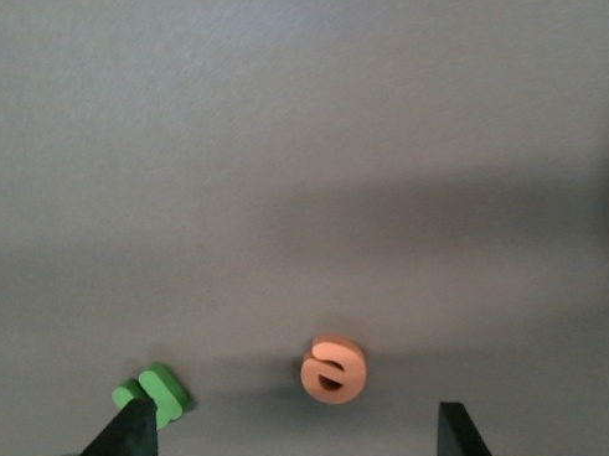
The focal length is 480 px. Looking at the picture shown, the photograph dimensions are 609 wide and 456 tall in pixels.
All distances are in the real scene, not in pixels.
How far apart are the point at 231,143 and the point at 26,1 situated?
8.8 cm

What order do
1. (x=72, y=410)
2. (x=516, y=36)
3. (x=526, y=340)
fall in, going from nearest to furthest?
(x=516, y=36)
(x=526, y=340)
(x=72, y=410)

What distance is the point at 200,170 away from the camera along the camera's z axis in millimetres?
183

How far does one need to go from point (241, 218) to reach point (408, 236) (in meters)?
0.06

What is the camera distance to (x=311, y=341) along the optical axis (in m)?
0.19

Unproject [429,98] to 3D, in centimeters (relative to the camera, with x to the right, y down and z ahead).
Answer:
(4.4, -4.6, 16.8)

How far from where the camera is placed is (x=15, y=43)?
0.18 m

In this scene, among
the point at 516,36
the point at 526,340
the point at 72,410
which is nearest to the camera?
the point at 516,36

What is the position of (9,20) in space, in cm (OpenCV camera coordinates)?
(-10.6, -7.5, 18.0)

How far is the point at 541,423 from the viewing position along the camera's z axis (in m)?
0.19

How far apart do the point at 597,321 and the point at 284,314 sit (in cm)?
12.1

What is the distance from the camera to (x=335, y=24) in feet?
0.55

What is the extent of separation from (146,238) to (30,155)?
2.13 inches

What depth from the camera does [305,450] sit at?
202mm

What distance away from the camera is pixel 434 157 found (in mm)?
172

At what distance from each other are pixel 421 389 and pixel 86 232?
0.483 ft

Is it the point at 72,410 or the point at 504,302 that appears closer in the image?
the point at 504,302

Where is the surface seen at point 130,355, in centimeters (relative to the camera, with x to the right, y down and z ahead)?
(-7.2, 5.3, 20.2)

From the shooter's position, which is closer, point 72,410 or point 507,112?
point 507,112

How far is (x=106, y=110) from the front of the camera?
0.18 m

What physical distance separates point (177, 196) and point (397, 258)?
0.284 feet

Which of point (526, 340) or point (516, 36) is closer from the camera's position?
point (516, 36)

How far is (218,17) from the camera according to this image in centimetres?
17.1
